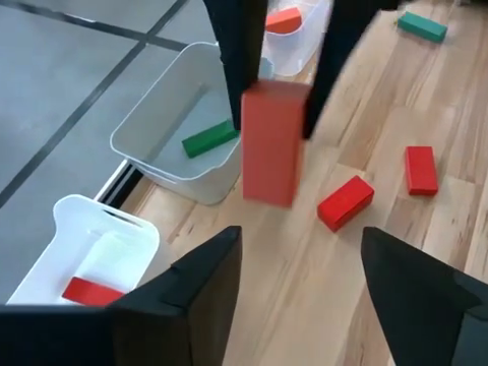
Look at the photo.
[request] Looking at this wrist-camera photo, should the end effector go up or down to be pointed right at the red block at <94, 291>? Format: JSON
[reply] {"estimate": "down"}
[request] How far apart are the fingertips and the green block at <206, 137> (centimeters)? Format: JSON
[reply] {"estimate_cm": 36.6}
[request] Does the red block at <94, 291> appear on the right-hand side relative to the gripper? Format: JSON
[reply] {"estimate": false}
